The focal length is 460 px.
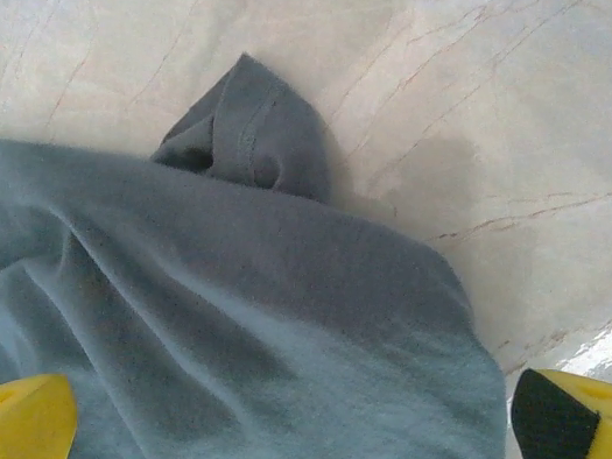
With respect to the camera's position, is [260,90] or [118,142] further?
[118,142]

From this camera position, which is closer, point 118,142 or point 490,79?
point 490,79

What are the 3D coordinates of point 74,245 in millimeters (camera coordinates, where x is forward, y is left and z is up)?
(189, 98, -7)

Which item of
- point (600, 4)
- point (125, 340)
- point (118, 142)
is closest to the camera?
point (600, 4)

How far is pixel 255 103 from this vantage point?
0.179 m

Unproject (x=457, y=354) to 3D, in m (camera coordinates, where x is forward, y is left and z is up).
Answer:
(0.154, -0.050, -0.041)

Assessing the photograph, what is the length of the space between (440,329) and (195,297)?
0.088 metres

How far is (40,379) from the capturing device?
86mm

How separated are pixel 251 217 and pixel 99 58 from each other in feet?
0.352

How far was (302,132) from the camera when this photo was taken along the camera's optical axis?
0.176 meters

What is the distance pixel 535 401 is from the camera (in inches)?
3.47

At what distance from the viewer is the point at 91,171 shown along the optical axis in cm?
19.1

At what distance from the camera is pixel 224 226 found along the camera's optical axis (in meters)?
0.170

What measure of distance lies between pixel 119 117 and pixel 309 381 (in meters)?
0.140

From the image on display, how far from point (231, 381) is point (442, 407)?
7.3 cm

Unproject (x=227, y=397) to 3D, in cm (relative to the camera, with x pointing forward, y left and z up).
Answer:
(16.5, 2.8, -6.1)

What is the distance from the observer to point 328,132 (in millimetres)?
178

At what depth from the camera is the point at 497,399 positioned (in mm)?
155

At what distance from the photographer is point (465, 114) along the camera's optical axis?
16.5 cm

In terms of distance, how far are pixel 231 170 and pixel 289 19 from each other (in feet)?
0.207

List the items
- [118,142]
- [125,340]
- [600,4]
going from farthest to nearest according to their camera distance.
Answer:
1. [118,142]
2. [125,340]
3. [600,4]

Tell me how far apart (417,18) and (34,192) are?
17.2 centimetres
